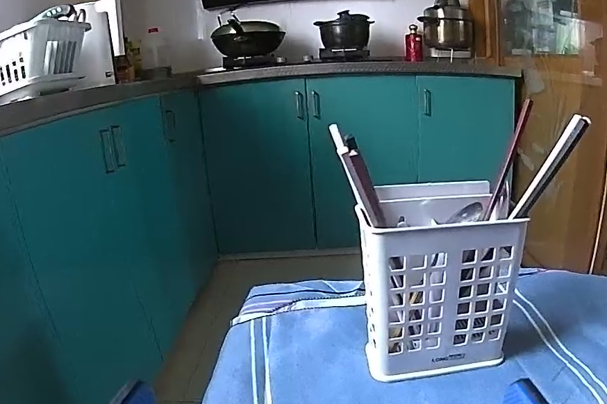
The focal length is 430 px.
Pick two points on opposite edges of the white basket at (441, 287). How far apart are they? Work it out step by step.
Real span ≈ 18.0 cm
Edges: (439, 183), (452, 370)
Span in pixels = sqrt((452 - 439)^2 + (370 - 183)^2) = 187 px
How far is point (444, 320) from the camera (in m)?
0.367
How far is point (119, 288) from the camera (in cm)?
90.0
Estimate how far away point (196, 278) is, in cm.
146.1
